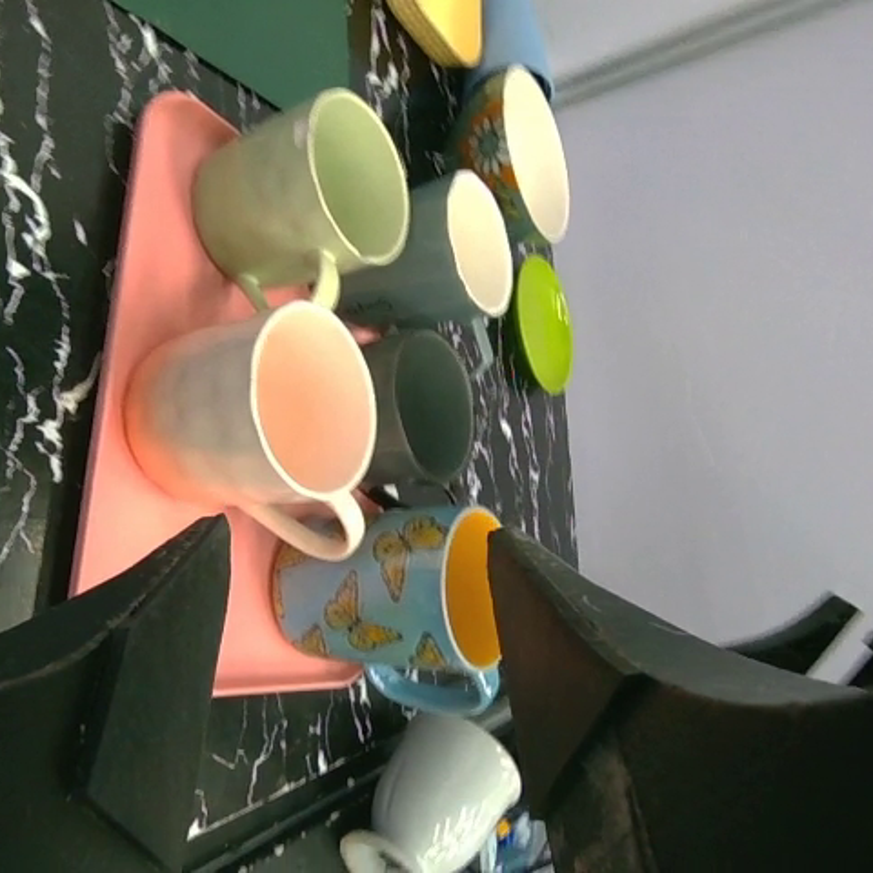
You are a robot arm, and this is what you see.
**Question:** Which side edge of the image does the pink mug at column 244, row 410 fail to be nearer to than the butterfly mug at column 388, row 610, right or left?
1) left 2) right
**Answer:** 2)

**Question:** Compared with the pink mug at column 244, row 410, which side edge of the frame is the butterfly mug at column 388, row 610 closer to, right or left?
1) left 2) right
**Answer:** 2)

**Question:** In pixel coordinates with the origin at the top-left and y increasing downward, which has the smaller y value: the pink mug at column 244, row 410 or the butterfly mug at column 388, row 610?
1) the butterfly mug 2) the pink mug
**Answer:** 2)

